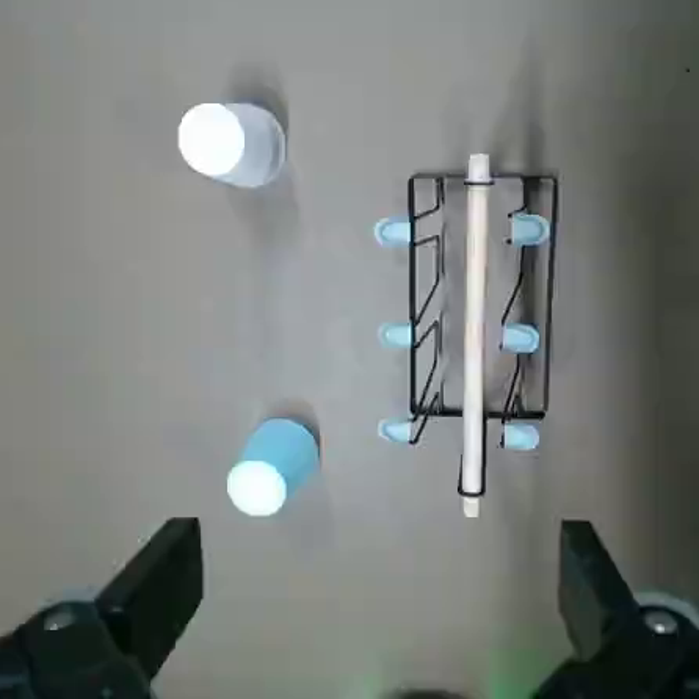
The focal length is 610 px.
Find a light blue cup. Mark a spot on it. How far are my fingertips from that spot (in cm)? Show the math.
Where the fingertips would meet: at (384, 528), depth ≈ 15.6 cm
Light blue cup: at (279, 456), depth ≈ 56.2 cm
Ahead = object depth − fingertip depth = 56.2 − 15.6 = 40.6 cm
Right of the fingertips ≈ -11.8 cm
Down from the fingertips ≈ 6.5 cm
Straight-line distance = √(ahead² + right² + down²) = √(40.6² + (-11.8)² + 6.5²) = 42.8 cm
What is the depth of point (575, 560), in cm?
12.0
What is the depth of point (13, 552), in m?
0.69
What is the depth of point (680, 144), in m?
0.53
